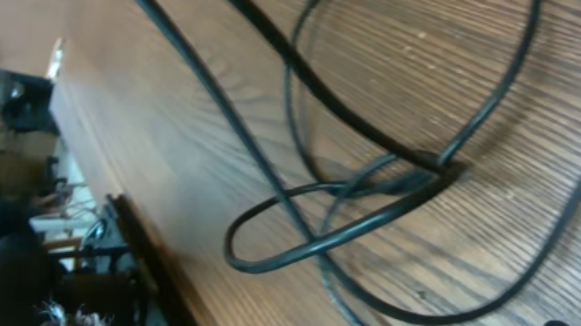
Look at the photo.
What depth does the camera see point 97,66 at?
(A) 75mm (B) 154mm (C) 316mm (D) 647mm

D

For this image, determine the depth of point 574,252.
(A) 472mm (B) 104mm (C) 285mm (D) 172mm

D

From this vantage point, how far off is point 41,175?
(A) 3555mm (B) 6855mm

A

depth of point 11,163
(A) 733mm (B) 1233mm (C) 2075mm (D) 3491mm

D

